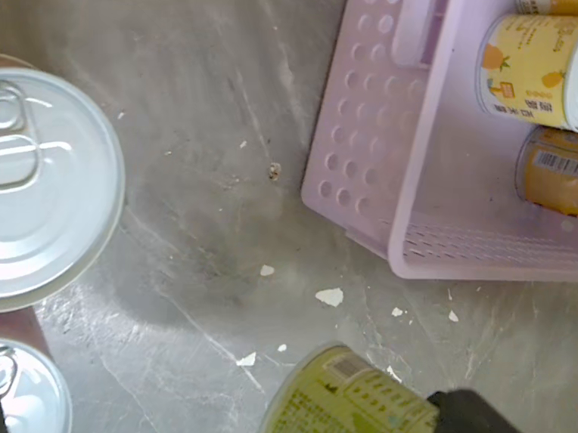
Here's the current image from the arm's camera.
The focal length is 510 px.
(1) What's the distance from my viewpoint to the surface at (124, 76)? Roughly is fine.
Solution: 222 mm.
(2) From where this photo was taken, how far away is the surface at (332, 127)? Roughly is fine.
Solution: 292 mm.
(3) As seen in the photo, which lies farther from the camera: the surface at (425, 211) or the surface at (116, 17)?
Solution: The surface at (425, 211).
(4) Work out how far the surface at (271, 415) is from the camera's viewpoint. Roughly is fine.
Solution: 225 mm.
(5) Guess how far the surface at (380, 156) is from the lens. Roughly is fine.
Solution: 262 mm.
